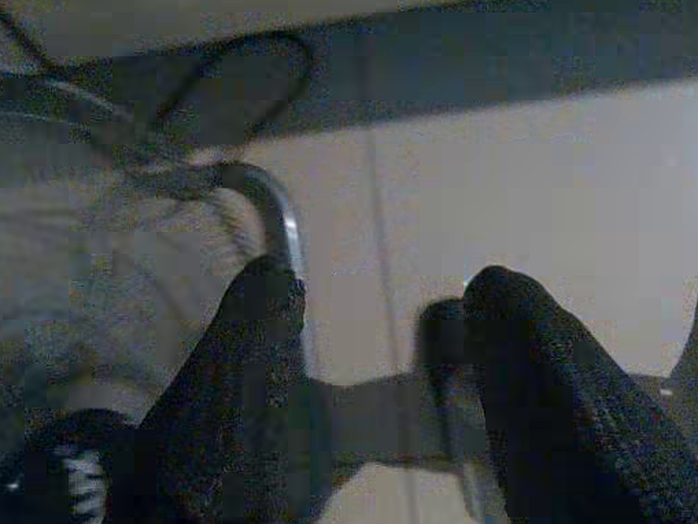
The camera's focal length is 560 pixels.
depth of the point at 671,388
Depth: 606 mm.

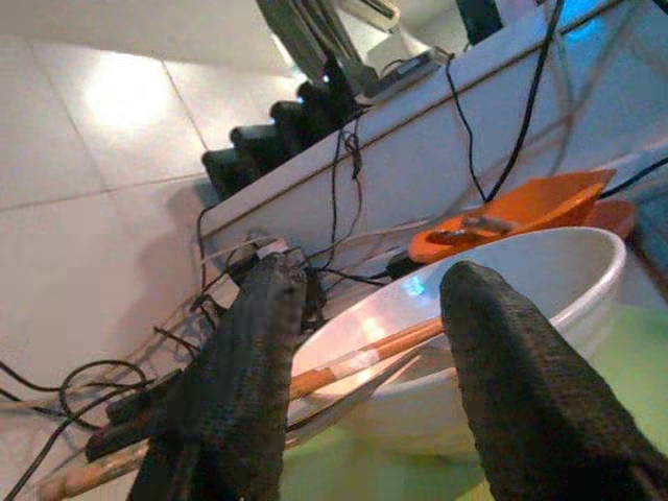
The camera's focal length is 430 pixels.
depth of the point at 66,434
Depth: 524 mm.

